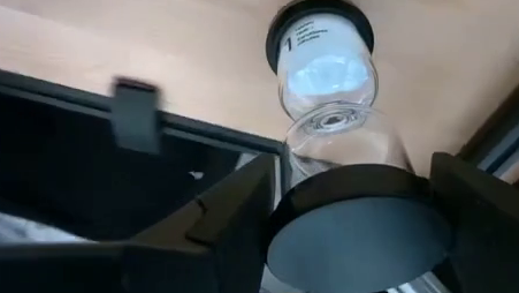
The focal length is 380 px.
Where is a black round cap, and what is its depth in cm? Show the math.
Pixel: (358, 235)
Edges: (269, 230), (450, 230)
Apparent span = 450 − 269 = 181 px
True span ≈ 4.1 cm
Distance = focal length × true span ÷ apparent span = 380 × 4.1 ÷ 181 = 8.6 cm
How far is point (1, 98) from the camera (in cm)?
22.8
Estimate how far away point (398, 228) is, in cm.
8.3
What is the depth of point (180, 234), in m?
0.06
